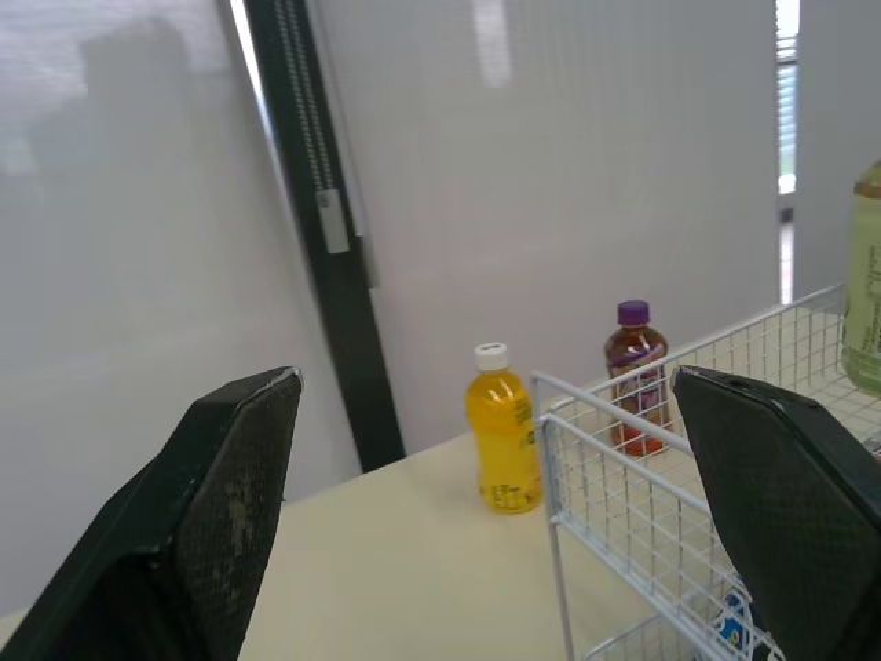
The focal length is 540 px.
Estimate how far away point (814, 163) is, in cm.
85.3
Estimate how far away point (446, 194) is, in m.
0.698
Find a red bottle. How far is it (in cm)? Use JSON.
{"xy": [638, 344], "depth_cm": 51.1}
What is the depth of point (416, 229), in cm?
69.6
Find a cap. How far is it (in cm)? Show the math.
Position in the image: (490, 357)
Endpoints: (475, 359), (507, 355)
Span in the image = √((507 - 475)² + (359 - 355)²) = 32 px
Physical span ≈ 2.8 cm
Depth = focal length · physical span / span in the image = 540 · 2.8 / 32 = 47.2 cm
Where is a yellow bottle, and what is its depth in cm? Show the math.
Position in the image: (497, 400)
Endpoints: (488, 345), (516, 513)
Span in the image = √((516 - 488)² + (513 - 345)²) = 170 px
Physical span ≈ 15.7 cm
Depth = focal length · physical span / span in the image = 540 · 15.7 / 170 = 49.9 cm
